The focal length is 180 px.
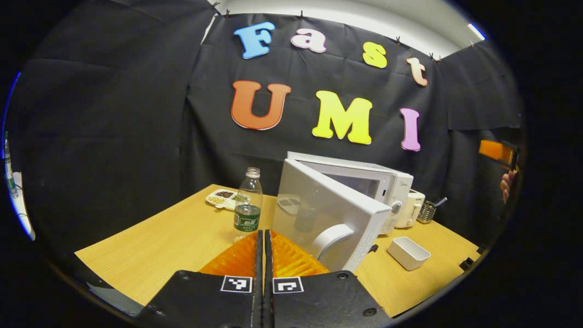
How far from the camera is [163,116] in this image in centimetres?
59.6

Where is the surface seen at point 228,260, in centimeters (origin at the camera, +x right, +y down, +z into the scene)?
(-3.4, 6.5, 8.2)

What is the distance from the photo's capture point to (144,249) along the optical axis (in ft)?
0.697

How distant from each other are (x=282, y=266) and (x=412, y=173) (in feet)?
3.520

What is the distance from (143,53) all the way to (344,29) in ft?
3.939

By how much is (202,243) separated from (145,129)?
585 mm

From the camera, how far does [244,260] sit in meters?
0.085

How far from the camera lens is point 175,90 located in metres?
0.620

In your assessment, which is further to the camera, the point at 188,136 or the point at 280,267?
the point at 188,136

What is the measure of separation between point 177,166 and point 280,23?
3.827 feet

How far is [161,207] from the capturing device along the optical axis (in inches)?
25.61

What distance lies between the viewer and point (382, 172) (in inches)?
17.27

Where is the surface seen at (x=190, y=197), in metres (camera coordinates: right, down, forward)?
(-0.356, 0.145, 0.539)

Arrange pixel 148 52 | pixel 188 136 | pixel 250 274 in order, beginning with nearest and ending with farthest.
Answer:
pixel 250 274 < pixel 148 52 < pixel 188 136

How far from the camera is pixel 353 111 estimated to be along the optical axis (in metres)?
0.874

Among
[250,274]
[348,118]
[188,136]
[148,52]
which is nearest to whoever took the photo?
[250,274]

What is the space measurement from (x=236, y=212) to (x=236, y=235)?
0.069m

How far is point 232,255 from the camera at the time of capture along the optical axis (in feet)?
0.294

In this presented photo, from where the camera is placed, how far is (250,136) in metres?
0.837

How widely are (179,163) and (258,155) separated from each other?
0.407m

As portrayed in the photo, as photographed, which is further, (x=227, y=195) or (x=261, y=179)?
(x=261, y=179)

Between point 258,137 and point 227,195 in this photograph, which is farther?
point 258,137

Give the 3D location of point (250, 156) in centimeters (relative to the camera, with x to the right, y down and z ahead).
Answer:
(-19.9, -3.9, 84.2)
